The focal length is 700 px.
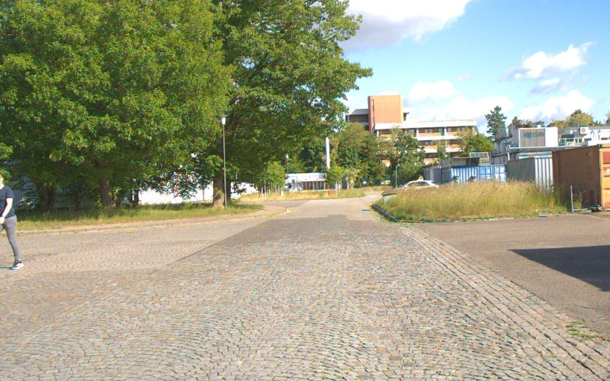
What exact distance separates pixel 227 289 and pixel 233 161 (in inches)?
1377

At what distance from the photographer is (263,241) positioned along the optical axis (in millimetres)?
19965

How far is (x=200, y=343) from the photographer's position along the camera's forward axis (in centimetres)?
706

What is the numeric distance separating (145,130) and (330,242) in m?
13.2

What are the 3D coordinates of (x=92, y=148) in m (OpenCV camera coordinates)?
(-8.85, -1.68, 29.67)

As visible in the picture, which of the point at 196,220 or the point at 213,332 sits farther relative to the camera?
the point at 196,220

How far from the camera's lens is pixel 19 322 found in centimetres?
867

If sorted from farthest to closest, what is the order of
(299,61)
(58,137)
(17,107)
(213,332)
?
(299,61)
(58,137)
(17,107)
(213,332)

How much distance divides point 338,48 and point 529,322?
38.0m

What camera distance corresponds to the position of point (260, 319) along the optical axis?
26.6ft

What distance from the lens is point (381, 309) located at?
344 inches

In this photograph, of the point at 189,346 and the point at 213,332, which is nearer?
the point at 189,346

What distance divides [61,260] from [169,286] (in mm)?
6294

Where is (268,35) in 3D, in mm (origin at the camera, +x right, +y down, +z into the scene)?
(-2190, -8827, 41769)

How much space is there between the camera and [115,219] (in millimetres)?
33558

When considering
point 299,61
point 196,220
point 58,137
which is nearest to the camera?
point 58,137

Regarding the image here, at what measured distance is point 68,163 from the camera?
32.6m

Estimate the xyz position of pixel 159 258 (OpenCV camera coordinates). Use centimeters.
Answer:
(-335, 149, 1628)

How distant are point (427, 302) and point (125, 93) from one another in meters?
22.8

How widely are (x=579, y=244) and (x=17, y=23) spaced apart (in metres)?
21.9

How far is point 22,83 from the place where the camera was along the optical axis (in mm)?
30740

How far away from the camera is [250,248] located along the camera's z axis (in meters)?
17.7

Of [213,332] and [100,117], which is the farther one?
[100,117]
